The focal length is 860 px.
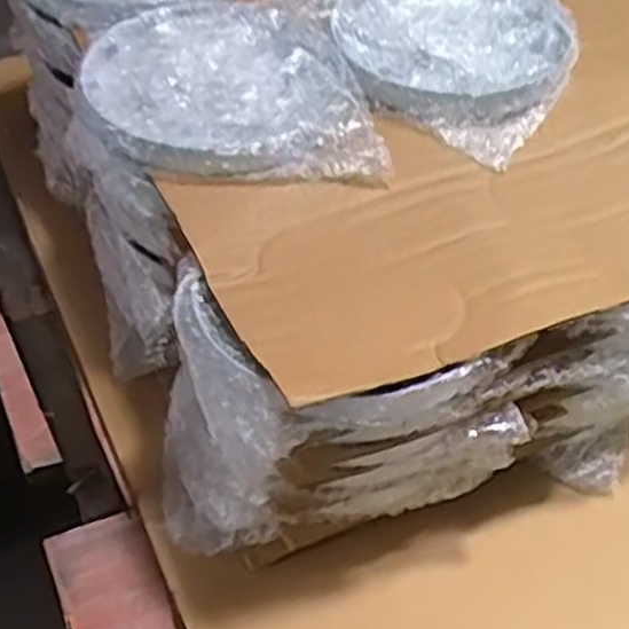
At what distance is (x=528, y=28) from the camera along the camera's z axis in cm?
51.7

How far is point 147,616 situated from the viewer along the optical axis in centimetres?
42.7

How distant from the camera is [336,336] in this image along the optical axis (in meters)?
0.370

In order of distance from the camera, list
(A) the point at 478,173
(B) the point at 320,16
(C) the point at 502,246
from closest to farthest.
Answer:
(C) the point at 502,246, (A) the point at 478,173, (B) the point at 320,16

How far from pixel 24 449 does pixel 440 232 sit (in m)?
0.263

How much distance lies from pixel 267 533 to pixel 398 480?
0.248ft

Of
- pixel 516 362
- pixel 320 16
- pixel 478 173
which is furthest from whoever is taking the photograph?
pixel 320 16

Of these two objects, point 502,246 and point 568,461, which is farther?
point 568,461

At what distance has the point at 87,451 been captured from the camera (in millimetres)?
429

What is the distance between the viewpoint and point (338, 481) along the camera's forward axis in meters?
0.389

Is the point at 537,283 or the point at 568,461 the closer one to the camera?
the point at 537,283

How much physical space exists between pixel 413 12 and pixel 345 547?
31.0 cm

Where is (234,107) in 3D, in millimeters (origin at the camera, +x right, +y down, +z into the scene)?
(-40, -104, 463)

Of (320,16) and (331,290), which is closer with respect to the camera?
(331,290)

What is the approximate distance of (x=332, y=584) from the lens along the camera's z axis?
1.400ft

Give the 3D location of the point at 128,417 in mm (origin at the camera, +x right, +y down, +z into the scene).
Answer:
(-110, 63, 517)

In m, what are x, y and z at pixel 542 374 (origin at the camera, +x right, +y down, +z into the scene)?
(0.104, 0.027, 0.386)

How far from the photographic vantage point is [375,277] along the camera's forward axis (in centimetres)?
39.5

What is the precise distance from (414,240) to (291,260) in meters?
0.059

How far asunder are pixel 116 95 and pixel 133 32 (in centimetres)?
5.1

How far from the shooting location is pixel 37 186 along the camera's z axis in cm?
61.9

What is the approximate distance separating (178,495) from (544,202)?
24.1 centimetres

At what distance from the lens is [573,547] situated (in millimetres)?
438
